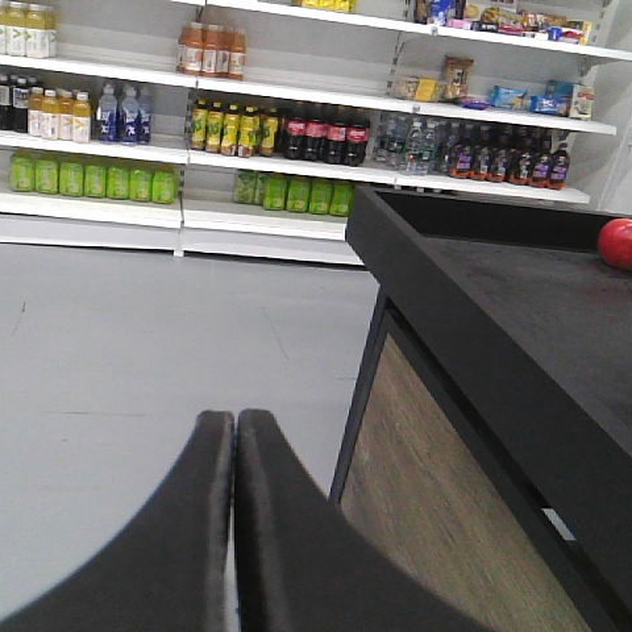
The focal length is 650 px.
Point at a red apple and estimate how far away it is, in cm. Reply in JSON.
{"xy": [628, 242], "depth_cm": 110.4}
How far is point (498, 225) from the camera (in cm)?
118.2
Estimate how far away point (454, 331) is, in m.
0.766
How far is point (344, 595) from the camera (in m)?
0.064
